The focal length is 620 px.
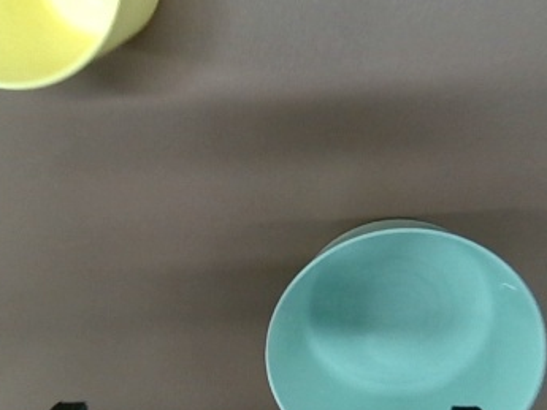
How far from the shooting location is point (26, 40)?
24.8cm

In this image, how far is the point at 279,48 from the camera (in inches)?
10.73

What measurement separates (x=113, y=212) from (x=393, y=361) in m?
0.161

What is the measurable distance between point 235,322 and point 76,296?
0.270 ft

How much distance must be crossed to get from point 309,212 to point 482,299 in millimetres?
96

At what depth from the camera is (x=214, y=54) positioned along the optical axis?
276 mm

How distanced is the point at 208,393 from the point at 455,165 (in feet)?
0.579

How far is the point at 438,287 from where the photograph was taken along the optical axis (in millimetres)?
302

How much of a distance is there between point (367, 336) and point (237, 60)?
0.499 ft

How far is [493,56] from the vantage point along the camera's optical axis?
26.4 cm

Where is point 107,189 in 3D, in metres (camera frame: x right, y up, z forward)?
(-0.080, 0.008, 0.302)

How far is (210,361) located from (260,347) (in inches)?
1.11

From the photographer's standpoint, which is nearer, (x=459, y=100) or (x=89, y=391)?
(x=459, y=100)

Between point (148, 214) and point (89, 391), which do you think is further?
point (89, 391)

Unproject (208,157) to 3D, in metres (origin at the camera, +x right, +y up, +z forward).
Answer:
(-0.030, 0.023, 0.292)

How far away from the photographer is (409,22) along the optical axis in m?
0.263

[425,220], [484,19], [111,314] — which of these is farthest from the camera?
[111,314]

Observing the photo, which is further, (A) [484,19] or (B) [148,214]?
(B) [148,214]

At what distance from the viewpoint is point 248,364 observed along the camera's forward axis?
0.327 meters

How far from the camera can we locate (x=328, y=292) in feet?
1.008

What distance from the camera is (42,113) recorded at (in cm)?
29.3

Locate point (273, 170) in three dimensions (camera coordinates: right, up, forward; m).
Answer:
(0.000, 0.017, 0.291)

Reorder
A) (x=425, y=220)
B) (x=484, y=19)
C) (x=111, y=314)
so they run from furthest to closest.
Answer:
(x=111, y=314)
(x=425, y=220)
(x=484, y=19)
